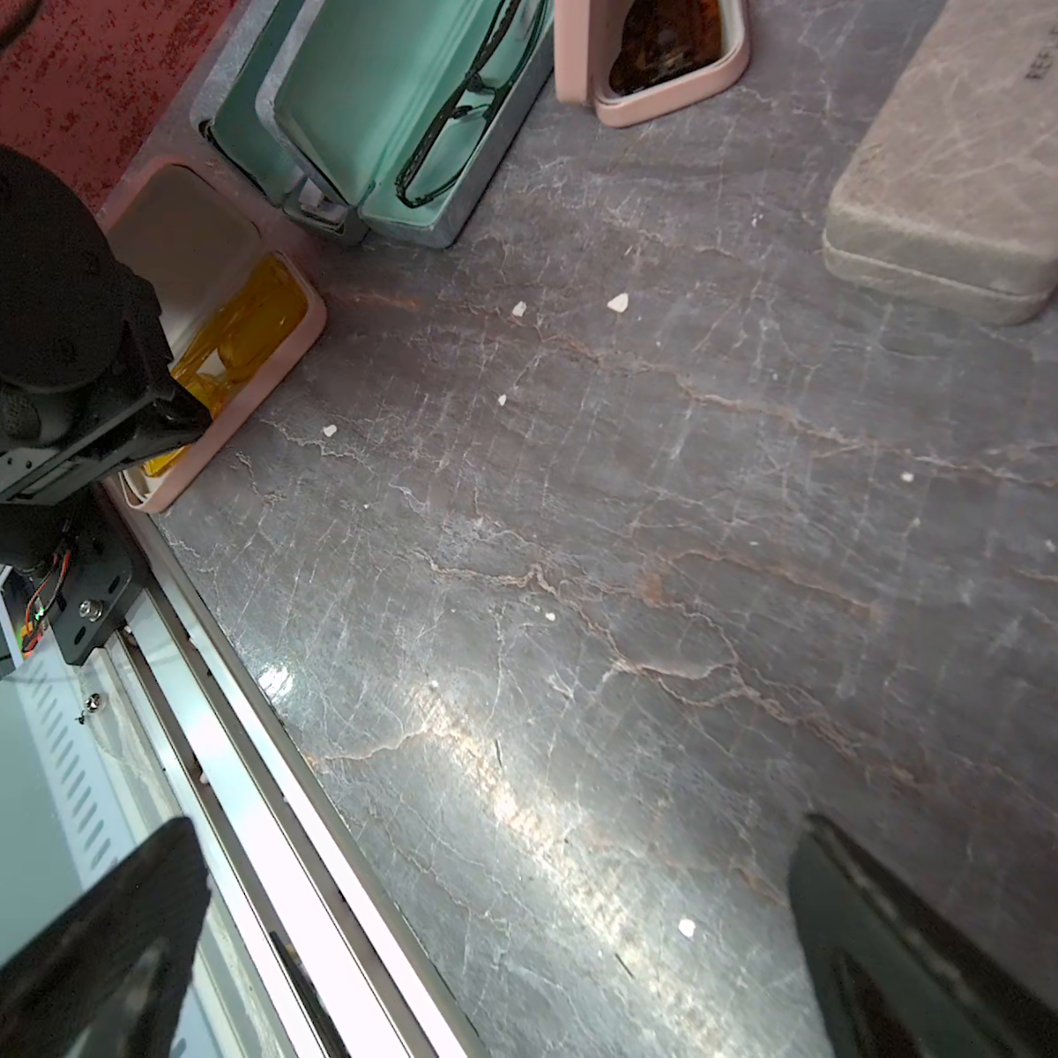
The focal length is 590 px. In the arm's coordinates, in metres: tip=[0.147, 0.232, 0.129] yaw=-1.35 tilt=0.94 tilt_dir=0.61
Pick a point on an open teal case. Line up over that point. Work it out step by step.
Open teal case: at (353, 99)
Where the gripper would land: (662, 815)
Offset right in the image ≈ -0.115 m
Offset up in the image ≈ 0.316 m
Image right, in the arm's axes = (cos(yaw), sin(yaw)) = (cos(-1.35), sin(-1.35)) = (0.219, -0.976)
Image up, in the arm's axes = (-sin(yaw), cos(yaw)) = (0.976, 0.219)
Move = offset right · image right + offset up · image up = -0.115 · (0.219, -0.976) + 0.316 · (0.976, 0.219) = (0.283, 0.181) m
Target = tip + move = (0.147, 0.232) + (0.283, 0.181) = (0.430, 0.413) m
Length of the move = √(0.283² + 0.181²) = 0.336 m
Lined up already (within 0.02 m)? 0.336 ≥ 0.02, so no
